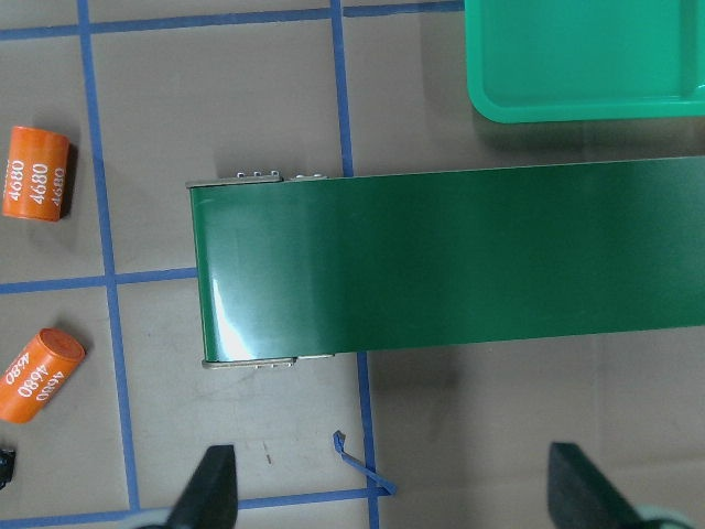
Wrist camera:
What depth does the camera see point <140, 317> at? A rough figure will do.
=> 50 cm
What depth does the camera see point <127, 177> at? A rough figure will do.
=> 49 cm
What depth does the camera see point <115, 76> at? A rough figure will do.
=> 49 cm
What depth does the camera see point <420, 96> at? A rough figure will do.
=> 50 cm
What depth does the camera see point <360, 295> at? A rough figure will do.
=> 44 cm
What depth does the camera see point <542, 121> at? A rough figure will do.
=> 48 cm
